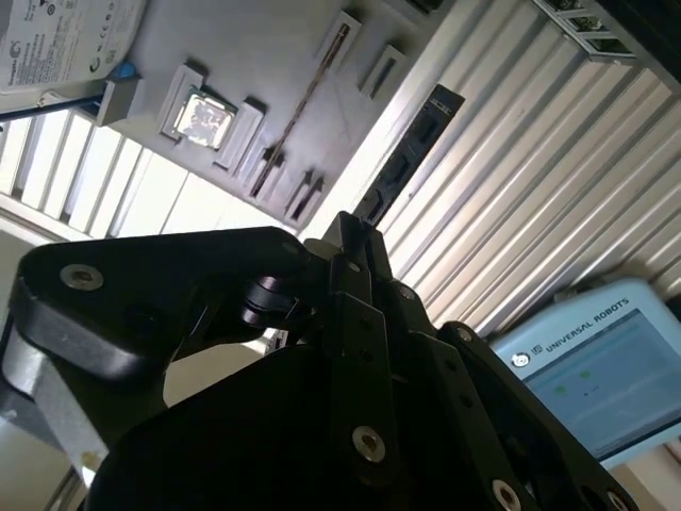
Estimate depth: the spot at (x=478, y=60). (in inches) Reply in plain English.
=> The estimated depth of the spot at (x=478, y=60) from the camera is 11.7 in.
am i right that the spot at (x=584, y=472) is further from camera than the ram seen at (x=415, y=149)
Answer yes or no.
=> No.
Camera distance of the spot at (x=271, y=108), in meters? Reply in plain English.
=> The spot at (x=271, y=108) appears at a camera distance of 0.309 m.
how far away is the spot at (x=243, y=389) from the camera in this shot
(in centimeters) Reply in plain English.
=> From the viewpoint of this photo, the spot at (x=243, y=389) is 7.2 cm away.
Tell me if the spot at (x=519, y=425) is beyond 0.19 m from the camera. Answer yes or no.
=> No.
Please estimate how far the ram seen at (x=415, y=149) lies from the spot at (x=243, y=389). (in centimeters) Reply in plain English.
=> The vector from the ram seen at (x=415, y=149) to the spot at (x=243, y=389) has a length of 10.3 cm.
